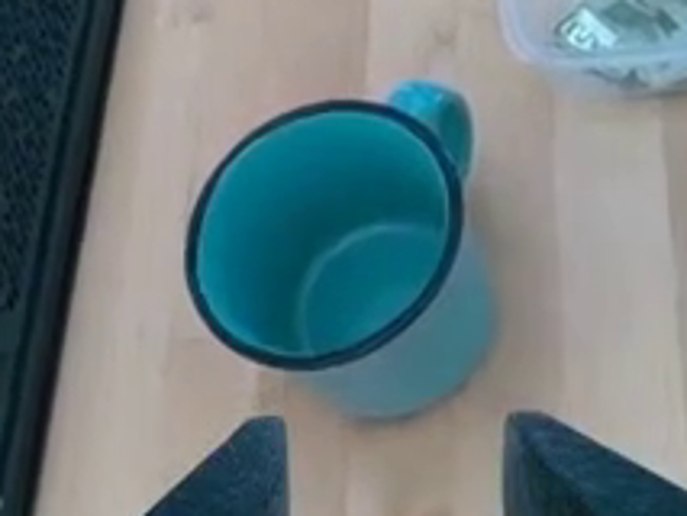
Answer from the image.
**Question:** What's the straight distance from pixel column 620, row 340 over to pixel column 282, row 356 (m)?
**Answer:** 0.150 meters

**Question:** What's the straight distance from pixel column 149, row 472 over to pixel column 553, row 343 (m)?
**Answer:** 0.195 meters

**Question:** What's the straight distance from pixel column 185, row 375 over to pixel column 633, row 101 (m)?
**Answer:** 0.247 meters

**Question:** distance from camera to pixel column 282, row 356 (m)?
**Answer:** 0.380 meters

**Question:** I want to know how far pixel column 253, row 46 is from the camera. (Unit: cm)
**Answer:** 58.3 centimeters

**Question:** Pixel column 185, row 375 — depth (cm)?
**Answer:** 50.4 centimeters

